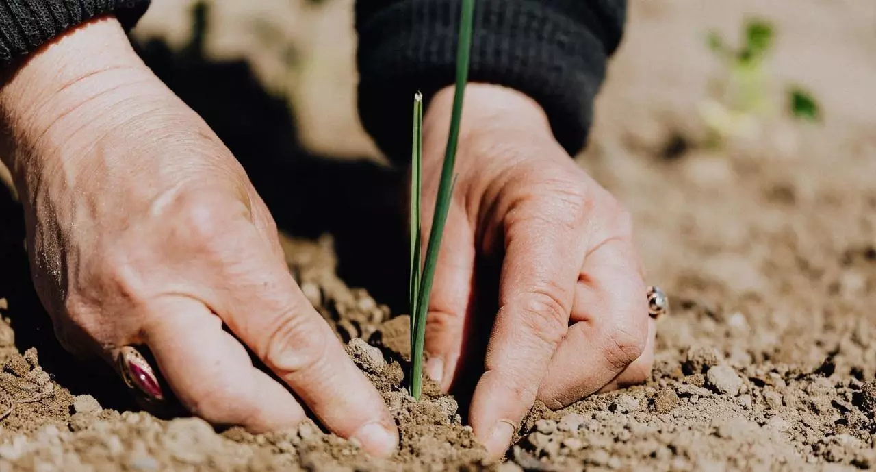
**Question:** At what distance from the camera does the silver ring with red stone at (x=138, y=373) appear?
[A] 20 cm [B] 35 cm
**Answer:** B

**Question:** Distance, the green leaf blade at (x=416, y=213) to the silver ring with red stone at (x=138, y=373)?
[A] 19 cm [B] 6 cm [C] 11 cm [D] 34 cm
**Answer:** C

